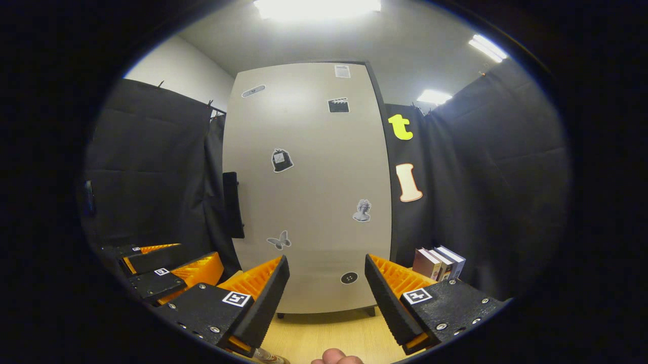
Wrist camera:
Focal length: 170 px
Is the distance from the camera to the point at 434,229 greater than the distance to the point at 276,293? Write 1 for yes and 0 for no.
1
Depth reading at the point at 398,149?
40.0 in
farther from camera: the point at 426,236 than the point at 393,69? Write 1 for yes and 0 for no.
0
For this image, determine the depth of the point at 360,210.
12.1 in
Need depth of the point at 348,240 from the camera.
11.9 in
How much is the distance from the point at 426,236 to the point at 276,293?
41.7 in
